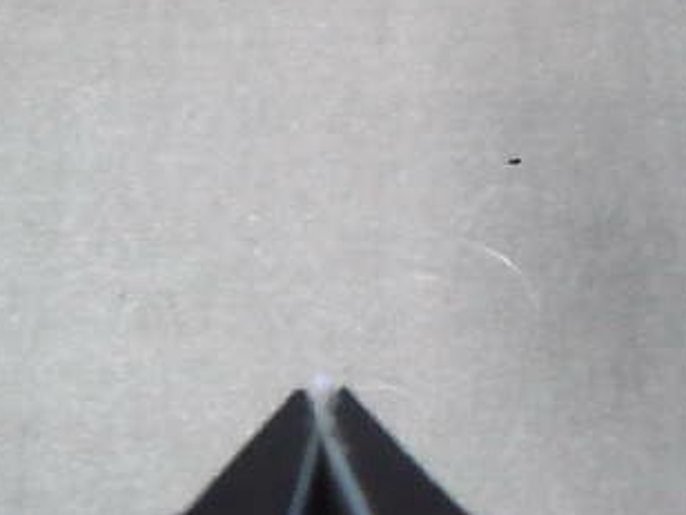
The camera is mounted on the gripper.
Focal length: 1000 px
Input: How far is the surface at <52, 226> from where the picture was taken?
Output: 407 mm
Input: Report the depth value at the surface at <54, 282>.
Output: 399 mm
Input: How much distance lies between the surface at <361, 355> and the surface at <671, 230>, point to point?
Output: 139 mm
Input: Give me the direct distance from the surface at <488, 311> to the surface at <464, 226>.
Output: 37 mm
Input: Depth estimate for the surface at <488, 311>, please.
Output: 401 mm
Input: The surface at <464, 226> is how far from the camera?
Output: 414 mm
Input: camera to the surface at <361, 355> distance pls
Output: 393 mm
